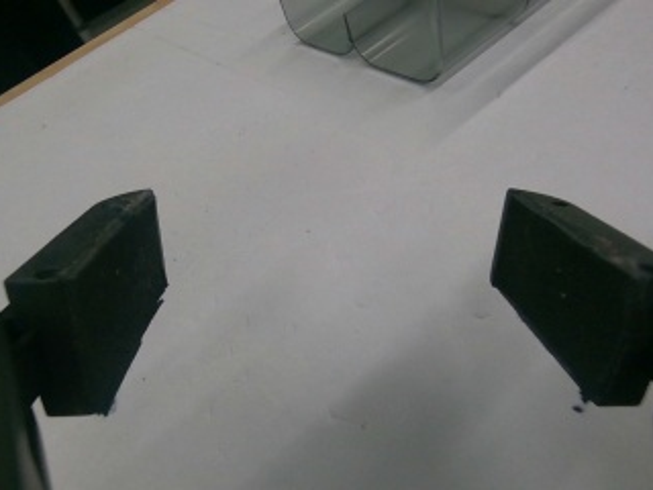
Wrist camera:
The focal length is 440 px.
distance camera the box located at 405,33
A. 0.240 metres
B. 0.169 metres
A.
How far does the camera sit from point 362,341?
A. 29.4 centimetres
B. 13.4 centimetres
B.
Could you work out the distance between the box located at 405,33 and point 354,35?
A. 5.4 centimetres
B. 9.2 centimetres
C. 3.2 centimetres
C.
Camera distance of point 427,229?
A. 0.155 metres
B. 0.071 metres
A.
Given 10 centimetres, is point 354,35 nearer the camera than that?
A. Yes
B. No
B.
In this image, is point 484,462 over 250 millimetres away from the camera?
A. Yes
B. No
B.
